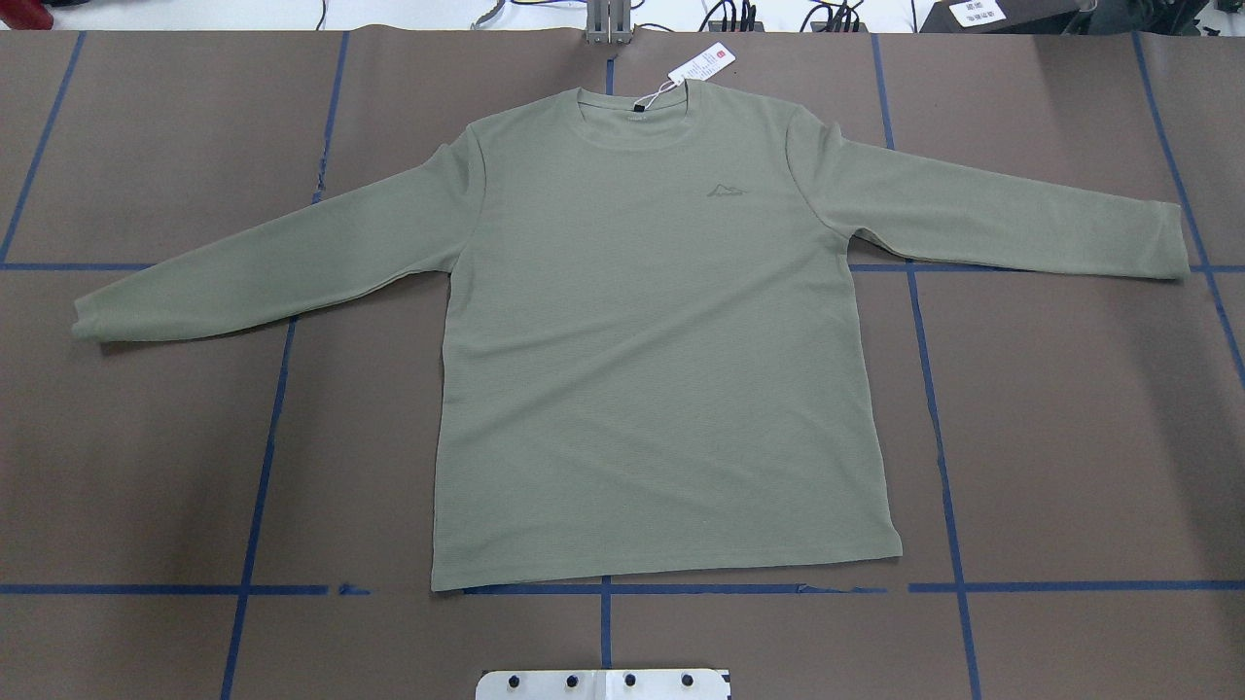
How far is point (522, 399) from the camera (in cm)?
82.2
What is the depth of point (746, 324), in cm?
87.1
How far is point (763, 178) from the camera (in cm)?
94.5
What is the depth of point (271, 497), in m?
0.79
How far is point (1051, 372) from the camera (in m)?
0.85
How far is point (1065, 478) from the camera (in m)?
0.81
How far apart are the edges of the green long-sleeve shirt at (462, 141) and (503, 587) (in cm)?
59.8
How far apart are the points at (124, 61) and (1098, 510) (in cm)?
146.1
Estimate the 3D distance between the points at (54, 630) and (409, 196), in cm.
63.6
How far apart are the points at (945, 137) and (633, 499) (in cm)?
68.5
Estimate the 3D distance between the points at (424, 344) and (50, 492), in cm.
45.1
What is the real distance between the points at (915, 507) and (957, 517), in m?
0.05
